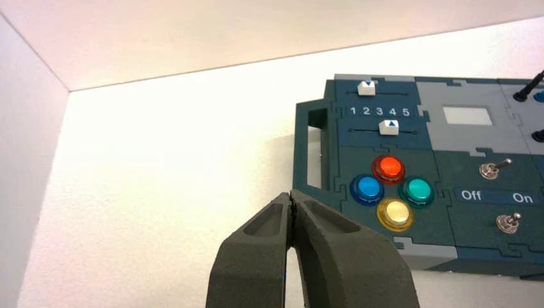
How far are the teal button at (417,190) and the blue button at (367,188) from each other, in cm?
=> ~4.7 cm.
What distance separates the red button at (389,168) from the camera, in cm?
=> ~27.4 cm.
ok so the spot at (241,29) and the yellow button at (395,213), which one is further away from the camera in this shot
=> The spot at (241,29).
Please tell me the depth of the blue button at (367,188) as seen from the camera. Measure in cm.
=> ~26.4 cm.
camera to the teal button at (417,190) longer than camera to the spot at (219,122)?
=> No.
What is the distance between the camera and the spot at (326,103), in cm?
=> ~32.8 cm.
